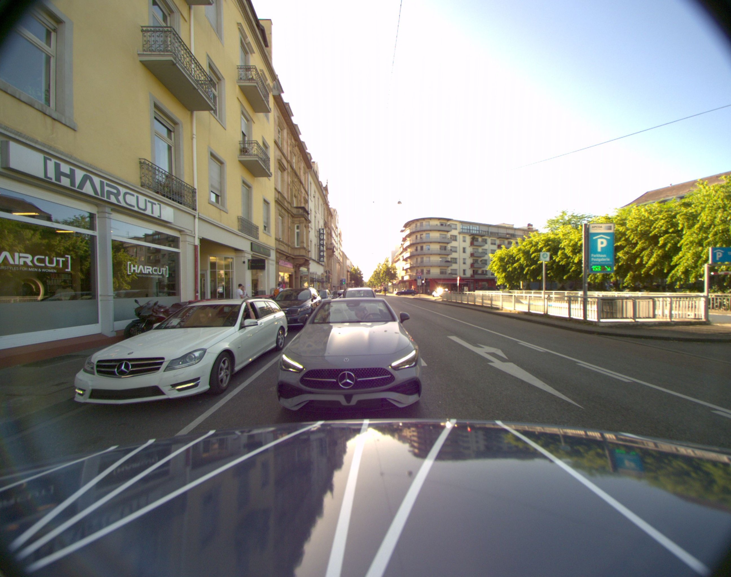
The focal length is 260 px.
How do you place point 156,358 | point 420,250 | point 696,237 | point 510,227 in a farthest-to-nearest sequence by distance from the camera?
point 510,227
point 420,250
point 696,237
point 156,358

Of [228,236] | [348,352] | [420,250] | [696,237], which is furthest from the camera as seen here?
[420,250]

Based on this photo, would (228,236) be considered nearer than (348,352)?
No

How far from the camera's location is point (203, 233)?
1067 centimetres

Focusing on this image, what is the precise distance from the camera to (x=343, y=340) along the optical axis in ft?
12.2

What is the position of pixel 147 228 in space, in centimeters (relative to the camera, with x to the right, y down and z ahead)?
(-699, -199, 818)

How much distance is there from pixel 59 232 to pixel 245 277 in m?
8.56

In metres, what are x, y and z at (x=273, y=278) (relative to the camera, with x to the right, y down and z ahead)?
(-6.82, -0.96, 18.71)

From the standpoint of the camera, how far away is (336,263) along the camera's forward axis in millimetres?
60943

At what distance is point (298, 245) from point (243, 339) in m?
21.9

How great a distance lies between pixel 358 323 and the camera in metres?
5.12

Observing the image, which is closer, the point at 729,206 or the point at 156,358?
the point at 156,358

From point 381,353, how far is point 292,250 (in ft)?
72.0

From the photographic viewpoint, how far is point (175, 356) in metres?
3.62

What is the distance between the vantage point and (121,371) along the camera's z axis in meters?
3.25

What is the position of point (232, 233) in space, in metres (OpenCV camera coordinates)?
(-6.68, -2.87, 12.78)

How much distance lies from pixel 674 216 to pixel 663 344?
53.1 feet

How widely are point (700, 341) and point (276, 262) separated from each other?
67.0 feet

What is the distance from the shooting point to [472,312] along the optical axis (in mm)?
17321

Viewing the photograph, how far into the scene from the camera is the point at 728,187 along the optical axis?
1415 centimetres

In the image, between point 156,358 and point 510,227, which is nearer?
point 156,358

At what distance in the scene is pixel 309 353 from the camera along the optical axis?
3.29 metres

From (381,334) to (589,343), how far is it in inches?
301
